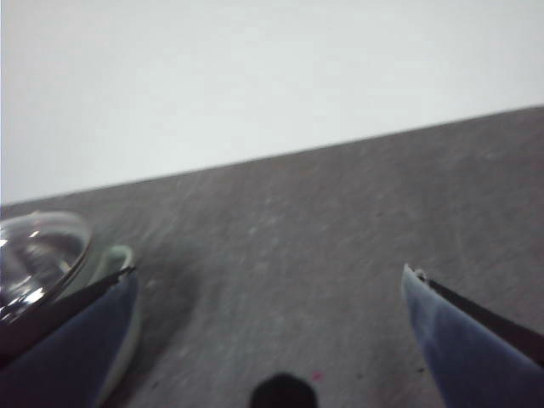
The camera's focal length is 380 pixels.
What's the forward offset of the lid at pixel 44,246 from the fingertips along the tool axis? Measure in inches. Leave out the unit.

10.3

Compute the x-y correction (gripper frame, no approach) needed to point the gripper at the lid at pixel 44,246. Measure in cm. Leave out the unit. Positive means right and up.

-25.5, -12.4

